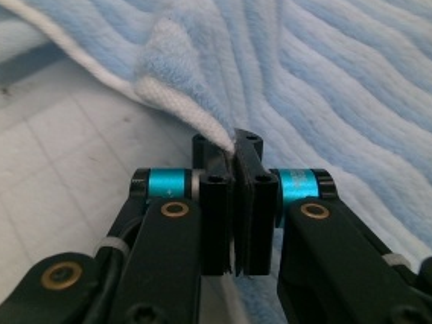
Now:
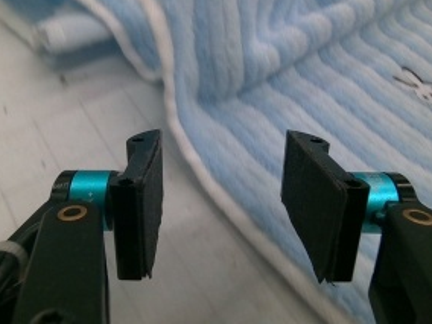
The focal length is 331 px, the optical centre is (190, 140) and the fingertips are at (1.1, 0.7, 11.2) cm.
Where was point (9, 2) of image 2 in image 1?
out of view
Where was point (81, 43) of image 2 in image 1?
[14, 50]
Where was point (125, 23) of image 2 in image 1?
[63, 24]
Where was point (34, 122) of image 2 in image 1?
out of view
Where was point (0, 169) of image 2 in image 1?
out of view
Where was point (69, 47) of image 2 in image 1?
out of view
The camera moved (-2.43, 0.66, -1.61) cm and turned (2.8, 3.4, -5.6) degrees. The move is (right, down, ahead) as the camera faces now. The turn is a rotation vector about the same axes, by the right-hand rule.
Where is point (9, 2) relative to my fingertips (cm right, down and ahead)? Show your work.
Match in image 1: out of view, so can't triangulate
Estimated depth ≈ 15.7 cm
Right of the camera = (x − centre x) × depth ÷ focal length = (9 − 190) × 15.7 ÷ 331 = -8.6 cm
Down from the camera = (y − centre y) × depth ÷ focal length = (2 − 140) × 15.7 ÷ 331 = -6.5 cm
From the fingertips = (right, down, depth) − fingertips = (-8.6, -6.5, 15.7) − (1.1, 0.7, 11.2) = (-9.7, -7.2, 4.5) cm
Between the fingers? no
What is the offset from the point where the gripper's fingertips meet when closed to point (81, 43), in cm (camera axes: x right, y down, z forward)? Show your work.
Match in image 1: (14, 50)
Lens distortion: small
With the camera's turn undone = (14, 50) rotated by (-2.8, -3.4, 5.6) degrees = (0, 47)
Disparity in x = 0 − 81 = -81 px
Pixels from centre = 0 − 190 = -190 px
Depth = (focal length × move right − pixels from centre × move ahead) ÷ disparity = (331 × (-2.43) − (-190) × (-1.61)) ÷ (-81) = (-804.33 − 305.9) ÷ (-81) = -1110.23 ÷ (-81) = 13.7 cm
Right of the camera = (x − centre x) × depth ÷ focal length = (81 − 190) × 13.7 ÷ 331 = -4.5 cm
Down from the camera = (y − centre y) × depth ÷ focal length = (43 − 140) × 13.7 ÷ 331 = -4.0 cm
From the fingertips = (right, down, depth) − fingertips = (-4.5, -4.0, 13.7) − (1.1, 0.7, 11.2) = (-5.6, -4.7, 2.5) cm
Between the fingers? no
